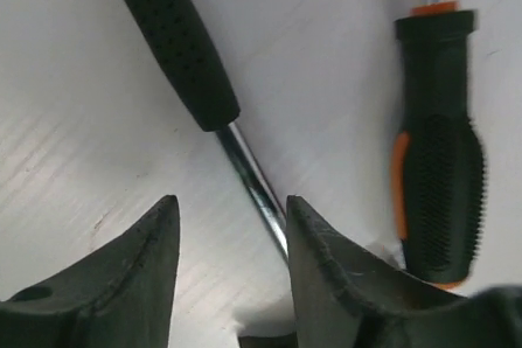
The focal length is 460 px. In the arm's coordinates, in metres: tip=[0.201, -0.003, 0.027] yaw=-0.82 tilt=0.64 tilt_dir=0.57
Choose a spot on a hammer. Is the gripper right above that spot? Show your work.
Hammer: at (153, 0)
Where the gripper would land: (226, 194)
Gap right in the image: about -0.022 m
Gap up in the image: about 0.066 m
Image right, in the arm's axes = (cos(yaw), sin(yaw)) = (cos(-0.82), sin(-0.82)) = (0.682, -0.731)
Image up, in the arm's axes = (-sin(yaw), cos(yaw)) = (0.731, 0.682)
Move = gap right * image right + gap up * image up = -0.022 * (0.682, -0.731) + 0.066 * (0.731, 0.682) = (0.033, 0.061) m
Goal = tip + move = (0.201, -0.003) + (0.033, 0.061) = (0.234, 0.058) m
Distance to move = sqrt(0.033^2 + 0.061^2) = 0.069 m
Lined up (within 0.02 m)? 0.069 >= 0.02, so no
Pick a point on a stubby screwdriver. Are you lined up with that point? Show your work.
Stubby screwdriver: at (439, 187)
Where the gripper would land: (226, 194)
Gap right in the image: about 0.066 m
Gap up in the image: about 0.008 m
Image right, in the arm's axes = (cos(yaw), sin(yaw)) = (cos(-0.82), sin(-0.82)) = (0.682, -0.731)
Image up, in the arm's axes = (-sin(yaw), cos(yaw)) = (0.731, 0.682)
Move = gap right * image right + gap up * image up = 0.066 * (0.682, -0.731) + 0.008 * (0.731, 0.682) = (0.051, -0.043) m
Goal = tip + move = (0.201, -0.003) + (0.051, -0.043) = (0.252, -0.046) m
Distance to move = sqrt(0.051^2 + (-0.043)^2) = 0.067 m
Lined up (within 0.02 m)? 0.067 >= 0.02, so no
